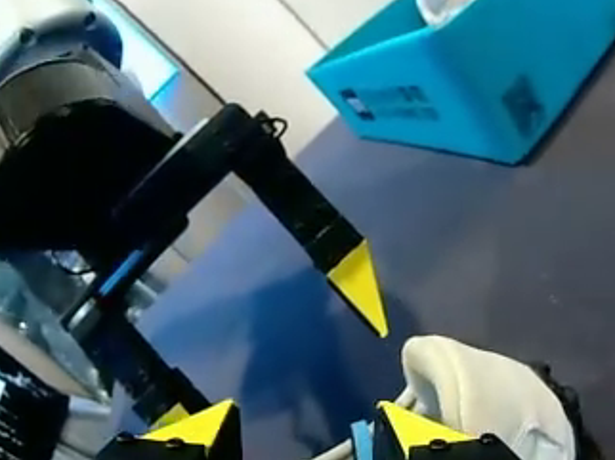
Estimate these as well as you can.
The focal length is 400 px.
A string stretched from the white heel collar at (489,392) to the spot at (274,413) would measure 265 mm.
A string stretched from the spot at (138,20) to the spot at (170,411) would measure 1859 mm.
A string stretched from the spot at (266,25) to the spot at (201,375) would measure 1903 mm.
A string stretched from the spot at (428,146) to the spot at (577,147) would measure 191 mm.
